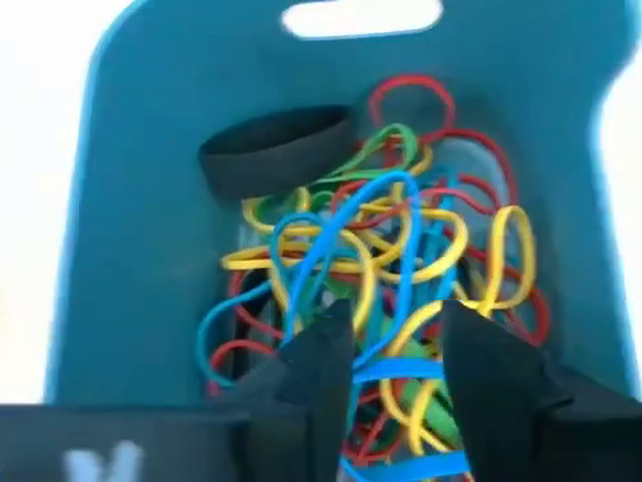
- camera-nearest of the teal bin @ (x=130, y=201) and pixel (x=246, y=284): The teal bin @ (x=130, y=201).
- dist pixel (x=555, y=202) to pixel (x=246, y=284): 11.0cm.
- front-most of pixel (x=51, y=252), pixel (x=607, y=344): Pixel (x=607, y=344).
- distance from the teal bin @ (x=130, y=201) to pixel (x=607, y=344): 14.2cm.
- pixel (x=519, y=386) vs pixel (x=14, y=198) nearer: Pixel (x=519, y=386).
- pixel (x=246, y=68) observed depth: 14.8cm.
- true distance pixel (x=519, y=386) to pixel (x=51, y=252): 20.5cm.
